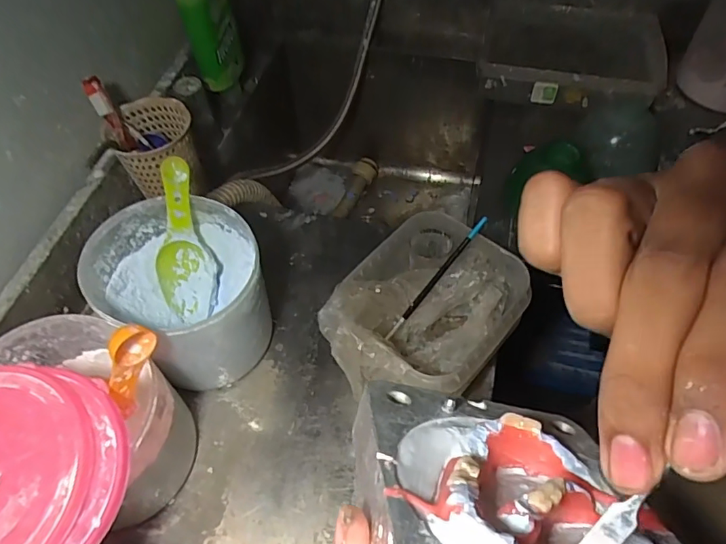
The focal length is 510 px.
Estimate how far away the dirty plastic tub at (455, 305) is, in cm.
52.6
